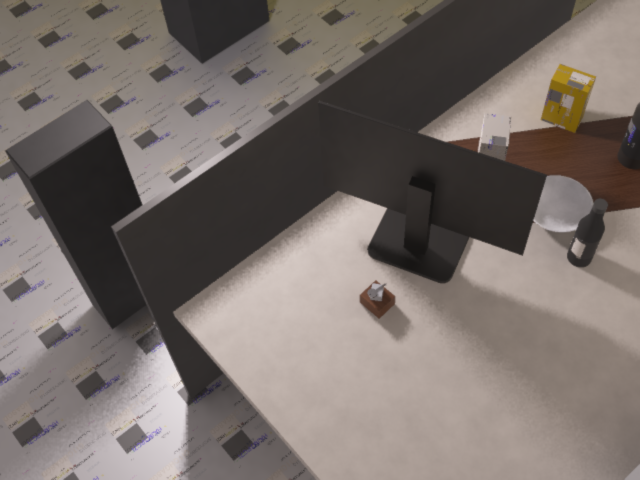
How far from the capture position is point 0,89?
3.646 m

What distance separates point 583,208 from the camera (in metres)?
2.216

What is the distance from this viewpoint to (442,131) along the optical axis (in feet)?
7.821

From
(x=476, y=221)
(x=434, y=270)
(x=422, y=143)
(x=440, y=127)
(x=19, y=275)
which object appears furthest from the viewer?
(x=19, y=275)

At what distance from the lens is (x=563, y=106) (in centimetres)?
230.4

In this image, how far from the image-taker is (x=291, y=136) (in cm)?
226.7

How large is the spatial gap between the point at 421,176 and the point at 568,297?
1.583ft

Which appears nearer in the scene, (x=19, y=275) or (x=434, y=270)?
(x=434, y=270)

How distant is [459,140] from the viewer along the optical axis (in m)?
2.365

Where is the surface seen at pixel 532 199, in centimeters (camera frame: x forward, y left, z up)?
(185.5, -44.3, 8.4)

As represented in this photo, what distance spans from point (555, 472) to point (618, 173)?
81.8cm

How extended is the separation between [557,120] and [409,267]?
596 mm

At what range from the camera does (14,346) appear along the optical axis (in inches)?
119.47

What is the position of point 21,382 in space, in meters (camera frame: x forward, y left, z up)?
(2.964, 0.994, -0.475)

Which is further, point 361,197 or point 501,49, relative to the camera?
point 501,49

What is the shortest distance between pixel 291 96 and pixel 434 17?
127.5 cm

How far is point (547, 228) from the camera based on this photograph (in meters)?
2.163
